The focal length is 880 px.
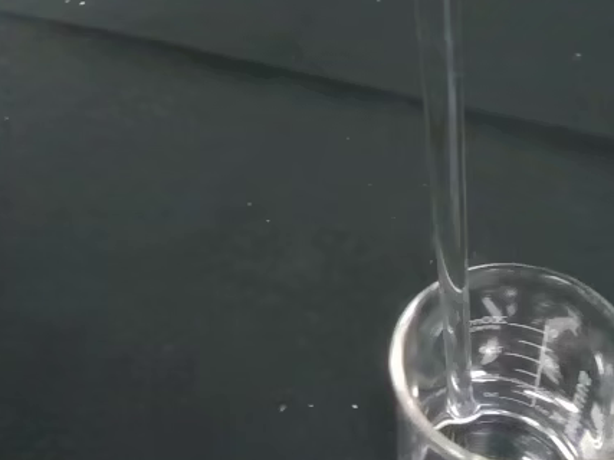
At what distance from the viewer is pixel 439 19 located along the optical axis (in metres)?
0.486

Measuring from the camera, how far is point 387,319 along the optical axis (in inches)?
14.60

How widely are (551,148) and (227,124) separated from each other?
163mm

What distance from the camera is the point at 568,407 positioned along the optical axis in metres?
0.297

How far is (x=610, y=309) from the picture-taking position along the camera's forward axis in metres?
0.252

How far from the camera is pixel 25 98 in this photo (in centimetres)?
48.4

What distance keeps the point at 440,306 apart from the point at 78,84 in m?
0.291

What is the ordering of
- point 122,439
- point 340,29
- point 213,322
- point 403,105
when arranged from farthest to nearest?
point 340,29
point 403,105
point 213,322
point 122,439

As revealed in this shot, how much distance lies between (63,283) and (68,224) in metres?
0.036

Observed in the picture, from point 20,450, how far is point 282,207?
0.155m

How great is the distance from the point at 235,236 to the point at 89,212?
75mm

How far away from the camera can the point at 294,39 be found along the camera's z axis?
498 millimetres

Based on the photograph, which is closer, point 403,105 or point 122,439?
point 122,439

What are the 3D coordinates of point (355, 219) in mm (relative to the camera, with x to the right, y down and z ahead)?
(23, -5, 408)

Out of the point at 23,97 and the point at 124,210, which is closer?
the point at 124,210

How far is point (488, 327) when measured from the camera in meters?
0.288

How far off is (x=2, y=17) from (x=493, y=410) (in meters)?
0.388

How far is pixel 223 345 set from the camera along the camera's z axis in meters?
0.369

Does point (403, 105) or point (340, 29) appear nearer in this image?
point (403, 105)

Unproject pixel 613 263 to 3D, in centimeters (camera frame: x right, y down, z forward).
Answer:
(13.1, 1.4, 38.0)

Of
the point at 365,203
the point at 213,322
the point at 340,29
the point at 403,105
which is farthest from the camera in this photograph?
the point at 340,29

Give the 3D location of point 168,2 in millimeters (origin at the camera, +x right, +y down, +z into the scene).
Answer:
(-84, -139, 532)

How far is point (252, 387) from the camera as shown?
1.165 ft
